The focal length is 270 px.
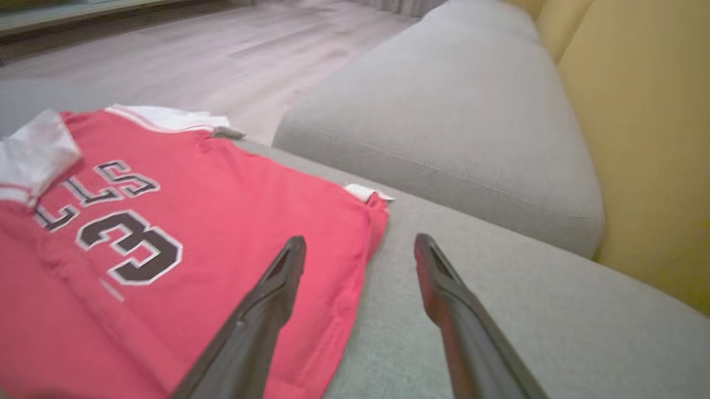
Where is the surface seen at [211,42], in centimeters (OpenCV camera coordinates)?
(-87.9, -108.9, 162.6)

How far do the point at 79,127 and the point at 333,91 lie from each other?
0.36 metres

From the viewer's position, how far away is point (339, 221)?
24.0cm

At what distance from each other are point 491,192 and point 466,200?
0.114 ft

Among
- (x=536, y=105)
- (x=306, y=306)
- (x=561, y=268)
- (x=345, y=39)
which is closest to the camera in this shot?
(x=306, y=306)

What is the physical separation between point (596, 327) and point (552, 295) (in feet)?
0.12

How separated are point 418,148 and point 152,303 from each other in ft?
1.21

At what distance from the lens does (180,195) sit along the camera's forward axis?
241mm

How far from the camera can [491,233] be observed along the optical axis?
0.922ft

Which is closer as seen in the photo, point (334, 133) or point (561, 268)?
point (561, 268)

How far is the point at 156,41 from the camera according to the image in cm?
155.4

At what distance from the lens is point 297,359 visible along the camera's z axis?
160 mm

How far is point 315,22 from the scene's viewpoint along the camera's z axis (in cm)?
219.4

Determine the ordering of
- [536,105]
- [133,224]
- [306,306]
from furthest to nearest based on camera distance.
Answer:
[536,105]
[133,224]
[306,306]

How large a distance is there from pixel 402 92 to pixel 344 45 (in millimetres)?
1667

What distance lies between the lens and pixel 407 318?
0.624 ft

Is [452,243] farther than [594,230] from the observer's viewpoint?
No

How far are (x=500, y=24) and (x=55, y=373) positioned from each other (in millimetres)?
1708

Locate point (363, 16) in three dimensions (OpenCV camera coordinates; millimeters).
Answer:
(73, -1921, 2528)

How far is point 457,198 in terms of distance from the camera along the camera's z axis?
0.40 meters

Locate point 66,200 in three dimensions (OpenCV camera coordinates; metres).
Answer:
(-0.241, -0.017, 0.218)

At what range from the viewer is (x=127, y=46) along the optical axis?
1468mm

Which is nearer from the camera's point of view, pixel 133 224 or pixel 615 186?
pixel 133 224
